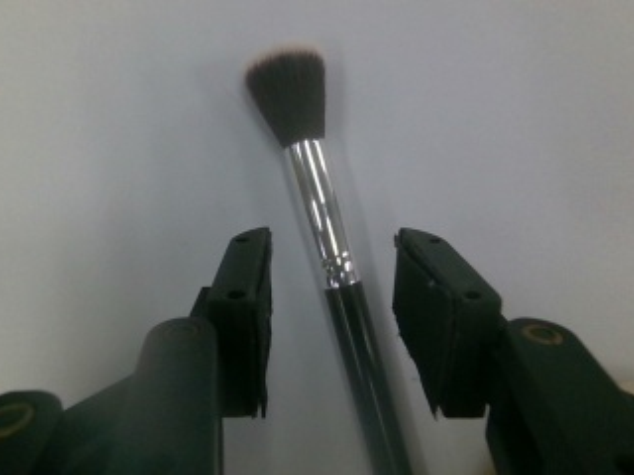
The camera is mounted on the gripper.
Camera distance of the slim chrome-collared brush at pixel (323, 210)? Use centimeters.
approximately 13.8 centimetres
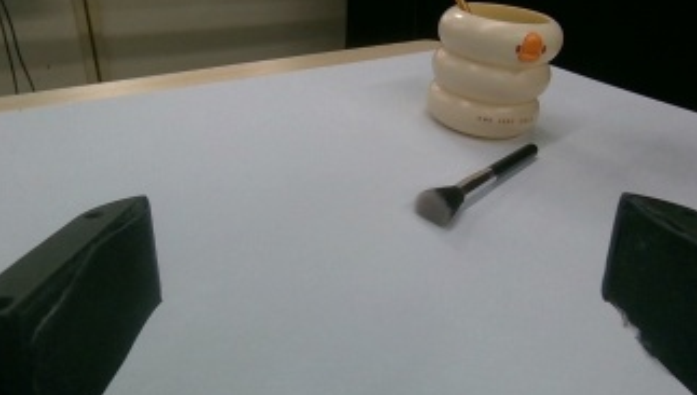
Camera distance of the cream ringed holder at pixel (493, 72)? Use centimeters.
approximately 37.8 centimetres
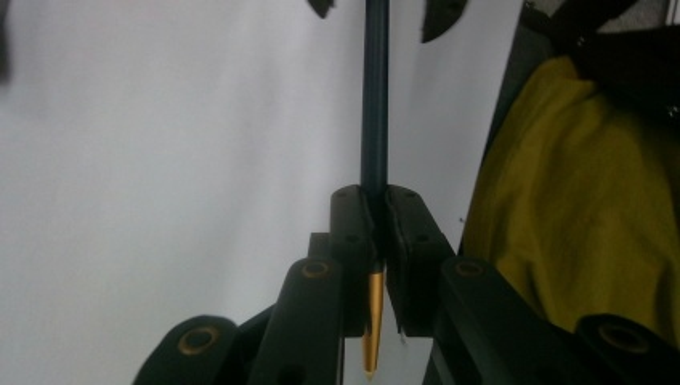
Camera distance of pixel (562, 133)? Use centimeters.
approximately 25.7 centimetres
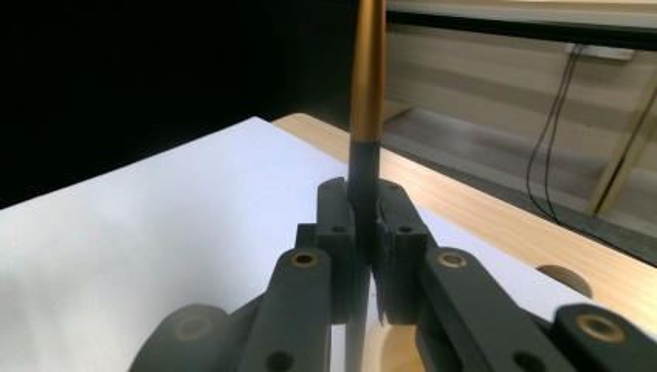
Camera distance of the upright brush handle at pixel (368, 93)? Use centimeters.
approximately 8.0 centimetres
